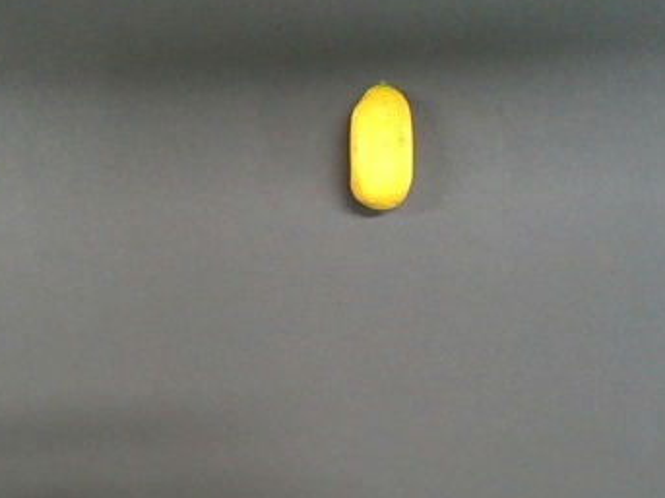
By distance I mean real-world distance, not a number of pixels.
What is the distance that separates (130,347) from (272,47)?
24.5 centimetres

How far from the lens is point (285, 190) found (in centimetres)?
57.0

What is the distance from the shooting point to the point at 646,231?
587 millimetres

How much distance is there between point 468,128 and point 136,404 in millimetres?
321

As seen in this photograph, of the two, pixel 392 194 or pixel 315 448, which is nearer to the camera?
pixel 392 194

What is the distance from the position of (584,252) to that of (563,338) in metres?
0.065

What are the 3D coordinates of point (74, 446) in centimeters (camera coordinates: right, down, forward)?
(-20.1, 15.4, 57.5)

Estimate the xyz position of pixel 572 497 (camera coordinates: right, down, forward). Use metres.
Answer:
(0.185, 0.192, 0.600)

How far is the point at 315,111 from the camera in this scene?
1.865 ft

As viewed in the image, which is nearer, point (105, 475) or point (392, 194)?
point (392, 194)

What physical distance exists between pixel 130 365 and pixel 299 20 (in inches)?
11.12

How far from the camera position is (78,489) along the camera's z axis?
57.8 cm

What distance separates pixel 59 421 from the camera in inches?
22.54

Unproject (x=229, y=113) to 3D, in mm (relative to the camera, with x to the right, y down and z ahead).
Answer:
(-75, -98, 565)

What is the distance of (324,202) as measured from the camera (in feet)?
1.877

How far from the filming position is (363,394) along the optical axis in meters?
0.584

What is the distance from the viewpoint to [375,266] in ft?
1.893

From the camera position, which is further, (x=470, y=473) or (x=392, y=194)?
(x=470, y=473)

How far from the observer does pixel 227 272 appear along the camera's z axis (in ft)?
1.878

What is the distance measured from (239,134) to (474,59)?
0.576 ft

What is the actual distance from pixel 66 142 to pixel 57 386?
0.607ft
